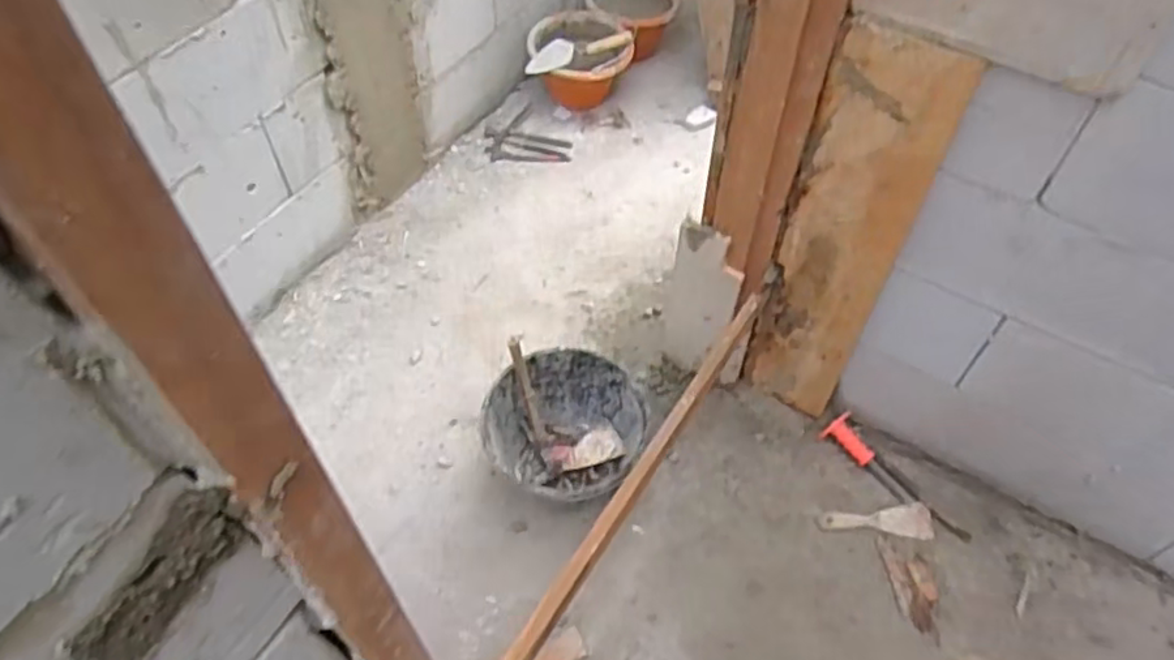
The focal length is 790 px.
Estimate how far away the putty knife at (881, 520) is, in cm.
144.0
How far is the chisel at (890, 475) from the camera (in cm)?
147.5
